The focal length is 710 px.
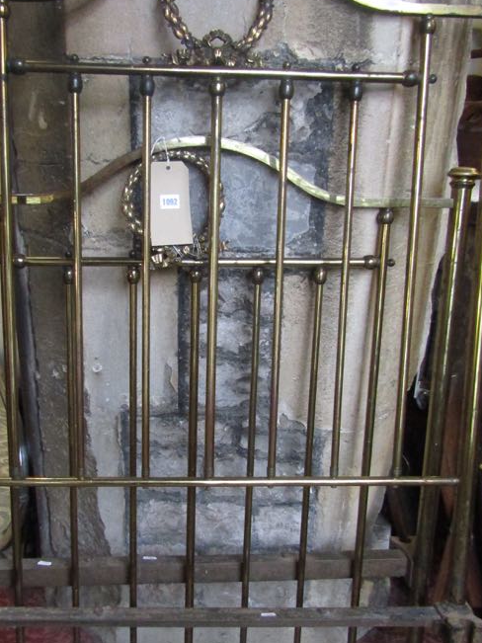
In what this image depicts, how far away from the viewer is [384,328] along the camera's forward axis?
4.48 ft

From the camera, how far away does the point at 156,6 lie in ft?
3.82

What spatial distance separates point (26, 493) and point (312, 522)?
0.75 metres

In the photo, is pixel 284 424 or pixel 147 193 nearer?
pixel 147 193

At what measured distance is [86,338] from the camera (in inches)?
52.6

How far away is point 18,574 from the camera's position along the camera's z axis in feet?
4.04

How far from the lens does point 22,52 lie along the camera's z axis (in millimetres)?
1280

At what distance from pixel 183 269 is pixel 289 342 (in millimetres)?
248

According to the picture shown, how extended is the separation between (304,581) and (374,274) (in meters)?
0.61

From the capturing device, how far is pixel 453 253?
1248 mm

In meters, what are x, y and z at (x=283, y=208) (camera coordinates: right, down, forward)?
(0.07, -0.18, 1.13)

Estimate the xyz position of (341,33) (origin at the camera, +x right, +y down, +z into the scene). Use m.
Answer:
(0.16, -0.48, 1.21)

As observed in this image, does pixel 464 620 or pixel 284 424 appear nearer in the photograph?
pixel 464 620

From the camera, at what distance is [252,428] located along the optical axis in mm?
1236

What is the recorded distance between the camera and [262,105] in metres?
1.23

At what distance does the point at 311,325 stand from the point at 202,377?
0.75 ft

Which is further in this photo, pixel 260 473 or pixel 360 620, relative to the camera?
pixel 260 473

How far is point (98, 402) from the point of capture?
137 centimetres

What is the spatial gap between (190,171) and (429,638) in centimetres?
118

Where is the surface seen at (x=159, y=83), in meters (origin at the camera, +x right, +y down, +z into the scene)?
(-0.14, -0.40, 1.22)

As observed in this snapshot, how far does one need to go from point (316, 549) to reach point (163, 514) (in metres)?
0.33
